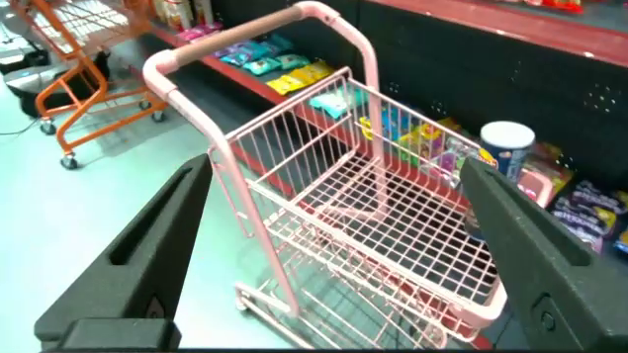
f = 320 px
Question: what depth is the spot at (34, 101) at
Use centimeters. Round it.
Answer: 191cm

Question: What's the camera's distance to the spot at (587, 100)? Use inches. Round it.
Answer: 29in

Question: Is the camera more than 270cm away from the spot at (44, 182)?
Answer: no

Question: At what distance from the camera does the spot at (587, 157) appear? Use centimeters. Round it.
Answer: 80cm

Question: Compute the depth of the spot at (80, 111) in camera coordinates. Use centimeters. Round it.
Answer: 156cm

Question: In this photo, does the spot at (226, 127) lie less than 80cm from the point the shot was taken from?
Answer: no

